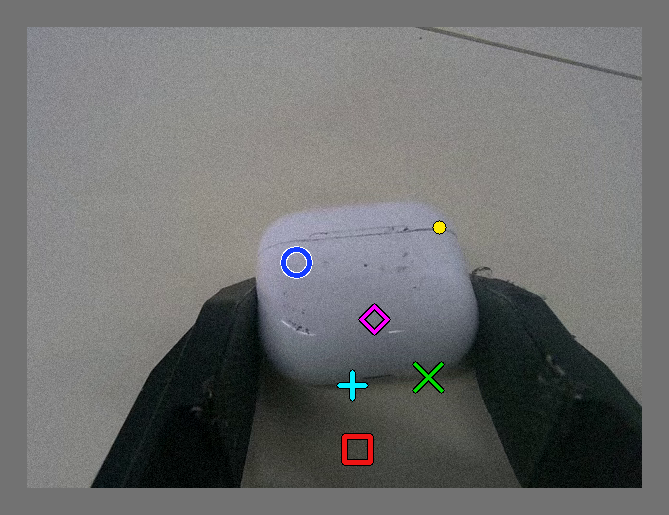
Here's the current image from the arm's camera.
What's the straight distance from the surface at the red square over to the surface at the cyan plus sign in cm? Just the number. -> 1.3
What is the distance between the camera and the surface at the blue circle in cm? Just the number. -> 8.3
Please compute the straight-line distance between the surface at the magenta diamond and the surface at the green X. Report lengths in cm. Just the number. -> 2.3
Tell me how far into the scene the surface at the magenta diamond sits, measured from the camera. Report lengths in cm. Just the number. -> 7.8
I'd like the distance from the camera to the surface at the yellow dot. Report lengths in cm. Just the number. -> 8.9
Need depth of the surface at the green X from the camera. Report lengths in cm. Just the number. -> 8.9
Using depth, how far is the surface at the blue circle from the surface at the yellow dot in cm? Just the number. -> 3.5
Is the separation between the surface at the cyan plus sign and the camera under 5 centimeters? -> Nope
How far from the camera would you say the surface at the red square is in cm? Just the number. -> 8.2
